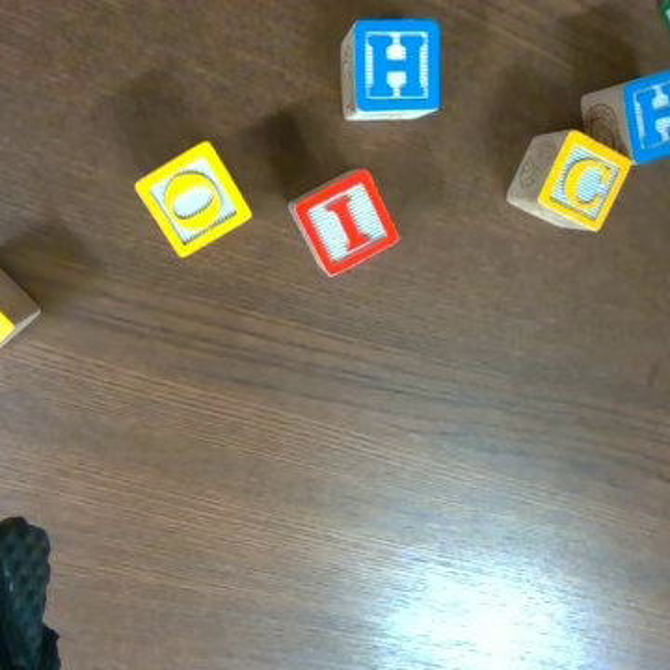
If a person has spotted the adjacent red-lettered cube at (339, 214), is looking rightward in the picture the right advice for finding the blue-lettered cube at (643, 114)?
yes
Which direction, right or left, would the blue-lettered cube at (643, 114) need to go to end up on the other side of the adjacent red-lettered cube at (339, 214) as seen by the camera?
left
